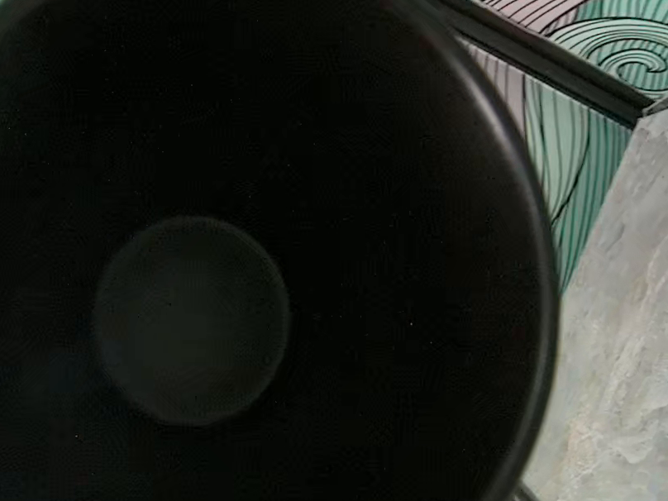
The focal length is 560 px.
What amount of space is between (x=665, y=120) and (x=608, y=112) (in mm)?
89

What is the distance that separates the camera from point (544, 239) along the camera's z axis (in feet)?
0.281

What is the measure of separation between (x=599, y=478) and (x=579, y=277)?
0.757 feet

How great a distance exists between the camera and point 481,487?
79mm

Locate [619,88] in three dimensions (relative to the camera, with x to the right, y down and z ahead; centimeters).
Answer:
(33.8, -18.2, 74.5)

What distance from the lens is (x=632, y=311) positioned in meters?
0.589

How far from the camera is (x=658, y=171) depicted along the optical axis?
64.9cm

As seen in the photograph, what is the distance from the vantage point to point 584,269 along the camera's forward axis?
68.7 cm

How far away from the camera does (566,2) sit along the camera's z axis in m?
0.652

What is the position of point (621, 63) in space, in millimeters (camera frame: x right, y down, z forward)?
(323, -201, 710)

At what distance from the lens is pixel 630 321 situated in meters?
0.585

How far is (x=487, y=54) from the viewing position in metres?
0.733

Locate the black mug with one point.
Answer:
(214,299)
